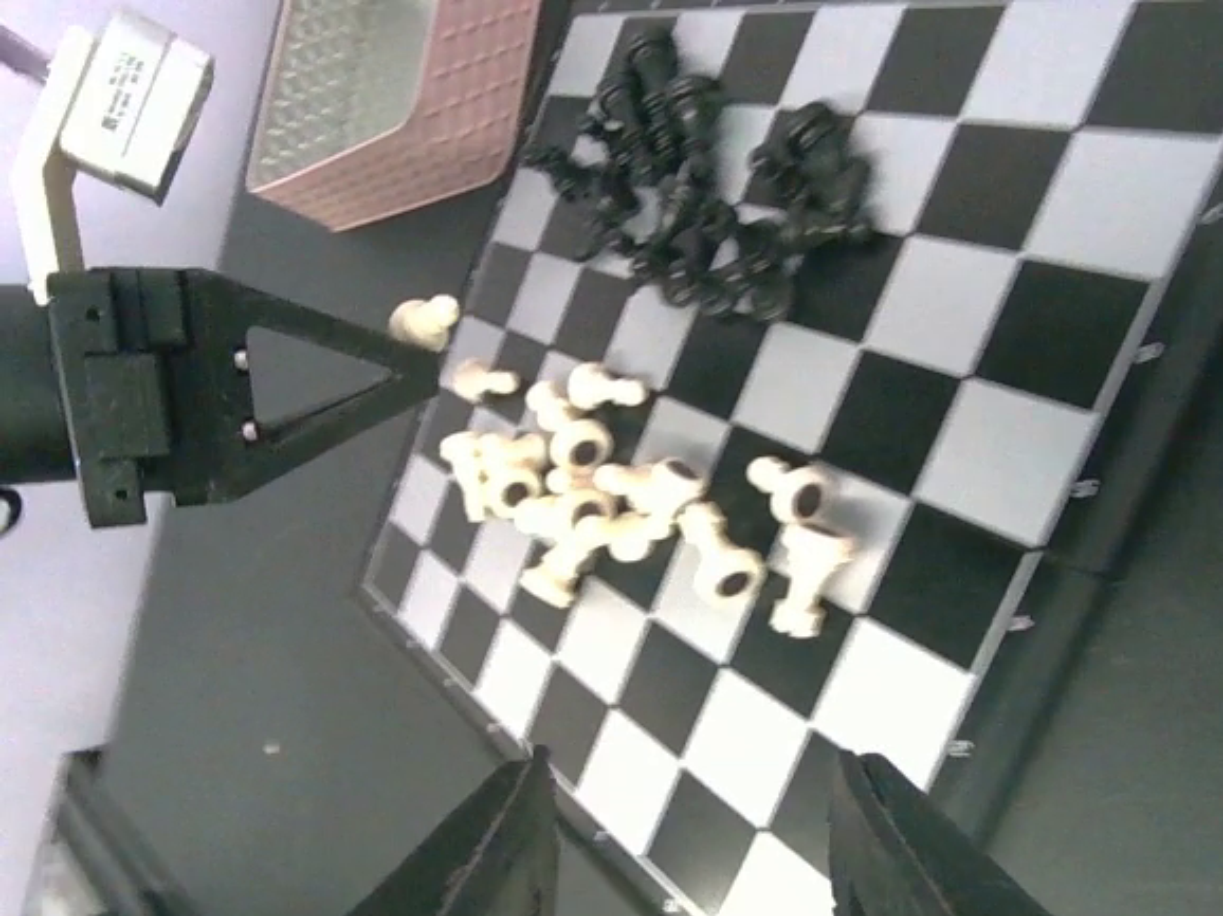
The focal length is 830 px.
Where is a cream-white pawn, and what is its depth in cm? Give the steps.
Location: (819, 551)
Endpoints: (805, 637), (820, 526)
Span in the image = √((820 - 805)² + (637 - 526)²) = 112 px
True span ≈ 2.9 cm
Depth = focal length · true span / span in the image = 830 · 2.9 / 112 = 21.5 cm
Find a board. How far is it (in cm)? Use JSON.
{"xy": [1054, 147], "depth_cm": 19.6}
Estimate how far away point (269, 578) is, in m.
0.465
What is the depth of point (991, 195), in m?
0.204
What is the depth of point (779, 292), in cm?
23.4
